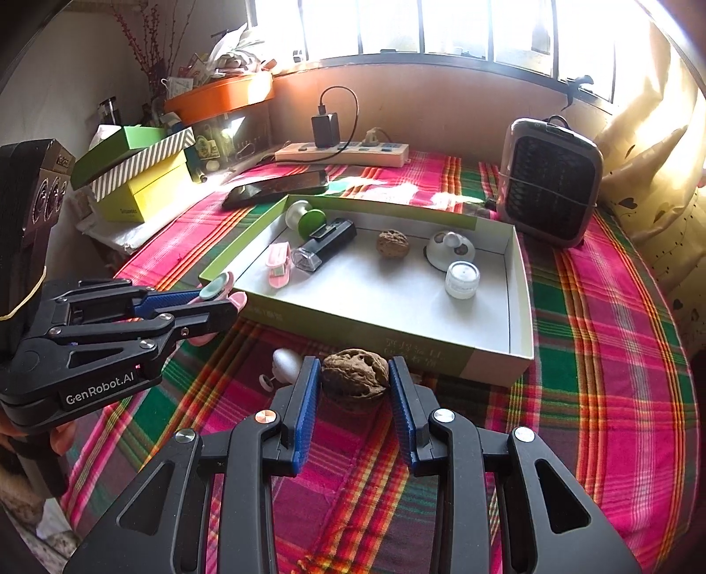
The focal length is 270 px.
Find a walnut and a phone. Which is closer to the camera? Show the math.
Walnut: pixel (354, 375), depth ≈ 10.4 cm
Phone: pixel (309, 182), depth ≈ 36.3 cm
Compare the depths: 10.4 < 36.3
Answer: walnut
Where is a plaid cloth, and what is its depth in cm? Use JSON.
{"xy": [354, 511], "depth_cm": 10.9}
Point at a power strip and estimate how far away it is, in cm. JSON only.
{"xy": [358, 152], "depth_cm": 42.0}
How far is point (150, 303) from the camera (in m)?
0.127
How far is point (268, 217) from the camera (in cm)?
25.9
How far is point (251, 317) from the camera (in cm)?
19.6
